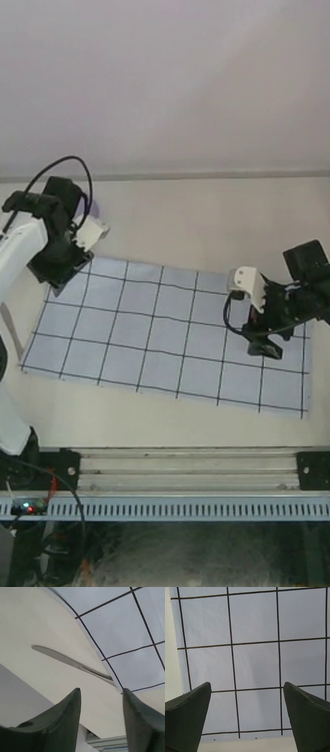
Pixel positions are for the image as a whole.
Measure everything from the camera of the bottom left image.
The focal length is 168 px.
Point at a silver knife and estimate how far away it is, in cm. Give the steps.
Location: (72, 662)
Edge pixels: (33, 644), (114, 681)
Span in the image = √((114 - 33)² + (681 - 644)²) = 89 px
Real span ≈ 16.3 cm
Depth = focal length × real span / span in the image = 168 × 16.3 / 89 = 30.8 cm
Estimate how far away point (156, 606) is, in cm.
21.0
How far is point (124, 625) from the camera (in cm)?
23.7
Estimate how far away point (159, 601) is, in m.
0.205
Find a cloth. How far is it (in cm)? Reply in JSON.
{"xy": [158, 623], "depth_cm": 22.4}
